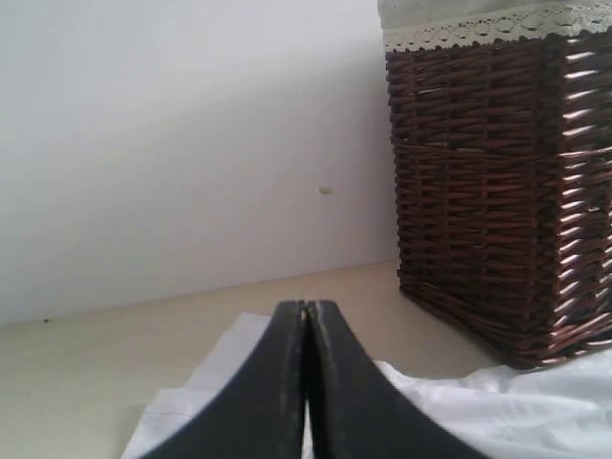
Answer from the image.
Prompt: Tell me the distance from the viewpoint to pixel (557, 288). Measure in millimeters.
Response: 424 millimeters

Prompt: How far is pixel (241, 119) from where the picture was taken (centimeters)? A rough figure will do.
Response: 61 centimeters

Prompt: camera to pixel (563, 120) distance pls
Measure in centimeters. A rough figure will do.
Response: 37 centimeters

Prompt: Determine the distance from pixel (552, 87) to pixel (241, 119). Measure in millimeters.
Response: 361 millimeters

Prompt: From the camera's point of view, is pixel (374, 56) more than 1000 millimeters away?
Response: nope

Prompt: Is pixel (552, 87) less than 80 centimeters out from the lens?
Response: yep

